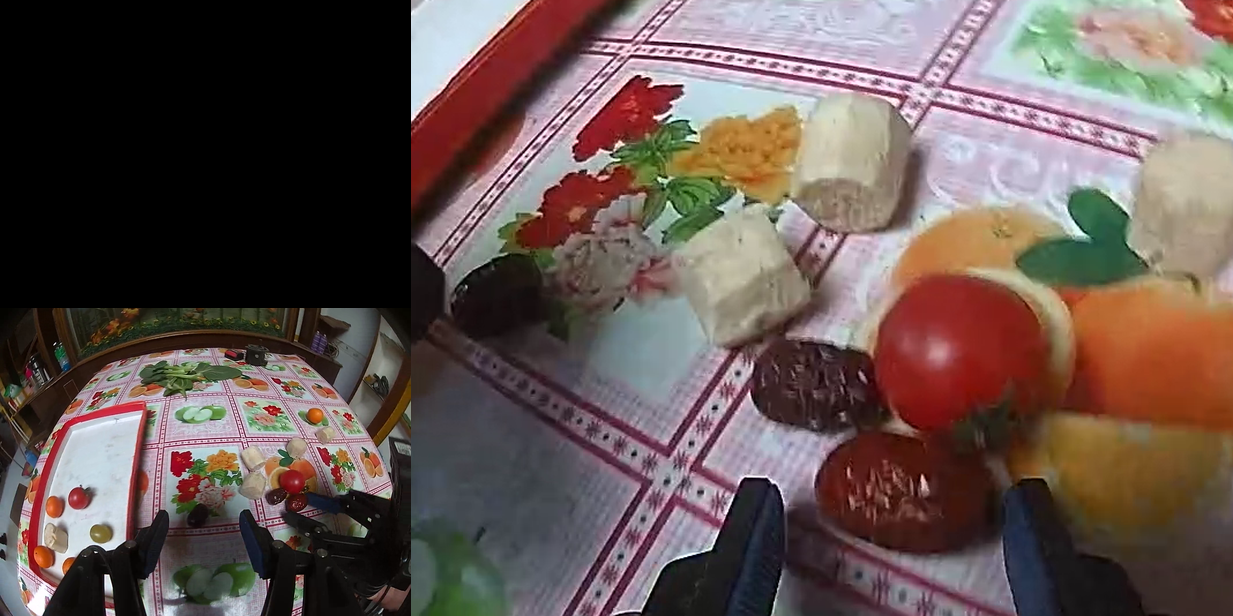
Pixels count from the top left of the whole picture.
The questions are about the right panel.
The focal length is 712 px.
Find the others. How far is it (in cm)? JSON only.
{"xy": [741, 278], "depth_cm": 14.2}
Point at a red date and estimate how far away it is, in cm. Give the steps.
Pixel: (903, 493)
Edge pixels: (897, 551), (917, 437)
Size in pixels = √((917 − 897)² + (551 − 437)²) = 116 px
Physical size ≈ 2.1 cm
Distance from the camera = focal length × physical size ÷ size in pixels = 712 × 2.1 ÷ 116 = 12.9 cm
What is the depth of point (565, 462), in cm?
14.9
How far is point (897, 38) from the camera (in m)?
0.211
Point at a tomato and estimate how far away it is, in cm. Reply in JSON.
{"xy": [964, 351], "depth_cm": 11.8}
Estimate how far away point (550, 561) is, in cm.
13.6
